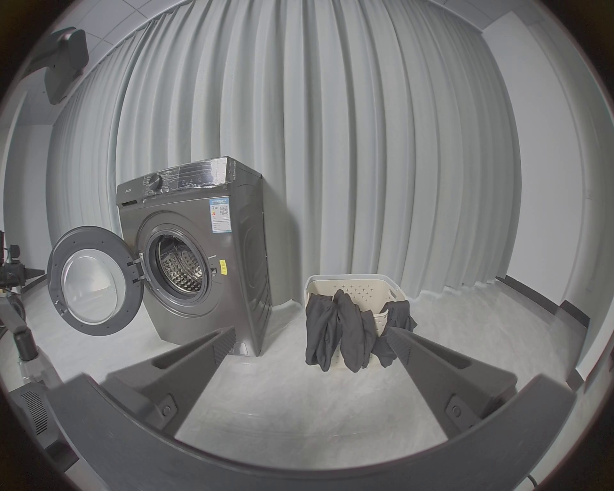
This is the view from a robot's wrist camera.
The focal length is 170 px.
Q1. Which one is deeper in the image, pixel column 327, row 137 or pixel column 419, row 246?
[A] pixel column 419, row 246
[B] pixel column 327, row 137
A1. [A]

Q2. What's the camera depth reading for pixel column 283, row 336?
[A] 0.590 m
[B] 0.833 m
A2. [B]

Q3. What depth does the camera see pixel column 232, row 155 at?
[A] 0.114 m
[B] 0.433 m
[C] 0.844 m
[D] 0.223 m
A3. [C]

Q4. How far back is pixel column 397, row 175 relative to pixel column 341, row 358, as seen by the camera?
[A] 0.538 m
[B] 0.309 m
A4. [B]

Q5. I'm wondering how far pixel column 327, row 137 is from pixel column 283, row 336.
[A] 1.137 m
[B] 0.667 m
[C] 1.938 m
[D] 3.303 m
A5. [A]

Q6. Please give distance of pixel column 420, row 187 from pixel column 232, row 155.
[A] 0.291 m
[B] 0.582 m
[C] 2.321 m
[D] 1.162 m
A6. [D]

